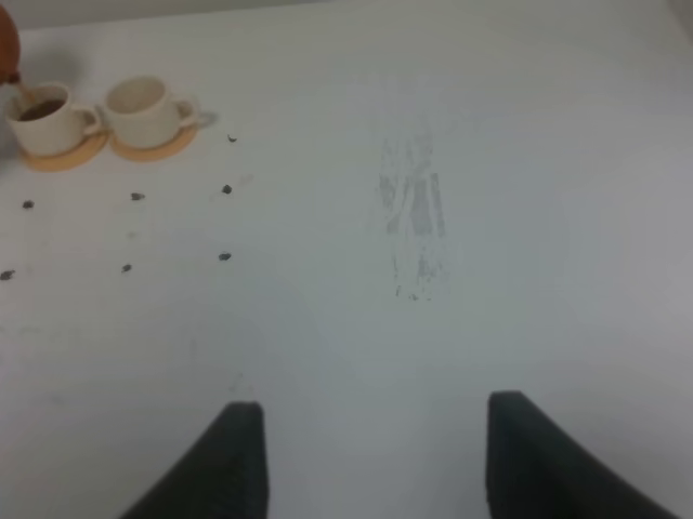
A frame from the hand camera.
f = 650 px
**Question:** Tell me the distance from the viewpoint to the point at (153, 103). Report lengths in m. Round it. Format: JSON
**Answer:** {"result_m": 0.56}

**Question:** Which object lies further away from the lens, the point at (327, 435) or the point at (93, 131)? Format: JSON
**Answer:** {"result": "point at (93, 131)"}

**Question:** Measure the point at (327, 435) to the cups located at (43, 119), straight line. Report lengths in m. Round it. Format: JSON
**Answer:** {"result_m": 0.35}

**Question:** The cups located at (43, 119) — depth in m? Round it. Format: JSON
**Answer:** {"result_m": 0.53}

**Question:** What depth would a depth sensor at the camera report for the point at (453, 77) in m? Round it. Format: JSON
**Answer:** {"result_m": 0.59}

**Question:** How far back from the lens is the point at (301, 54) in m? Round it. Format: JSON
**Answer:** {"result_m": 0.64}

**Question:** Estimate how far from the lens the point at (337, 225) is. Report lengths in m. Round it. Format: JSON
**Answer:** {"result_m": 0.48}

